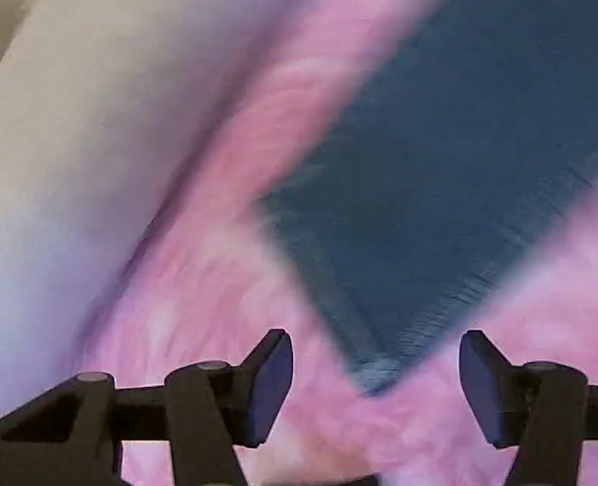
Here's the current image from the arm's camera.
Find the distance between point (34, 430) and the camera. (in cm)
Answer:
8.4 centimeters from the camera.
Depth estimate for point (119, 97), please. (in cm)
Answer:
36.1 centimeters, roughly.
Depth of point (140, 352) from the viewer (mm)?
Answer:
Roughly 428 millimeters from the viewpoint.
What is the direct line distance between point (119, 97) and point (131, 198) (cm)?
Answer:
About 7.3 centimeters.
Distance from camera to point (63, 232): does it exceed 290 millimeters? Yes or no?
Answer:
Yes
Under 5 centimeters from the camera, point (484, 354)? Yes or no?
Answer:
No
